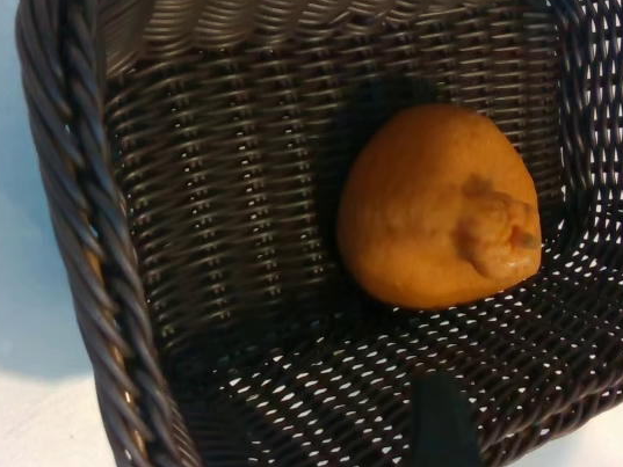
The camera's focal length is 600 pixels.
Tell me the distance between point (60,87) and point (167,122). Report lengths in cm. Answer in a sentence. The direct distance between point (60,87) and point (167,122) works out to 5 cm.
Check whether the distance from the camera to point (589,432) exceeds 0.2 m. yes
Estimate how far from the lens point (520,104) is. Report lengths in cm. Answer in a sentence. From the lens, point (520,104) is about 19 cm away.
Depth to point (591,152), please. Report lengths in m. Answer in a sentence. The camera is separated from point (591,152) by 0.21 m.
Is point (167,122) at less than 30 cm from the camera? yes
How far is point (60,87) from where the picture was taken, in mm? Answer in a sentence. Point (60,87) sits 92 mm from the camera.
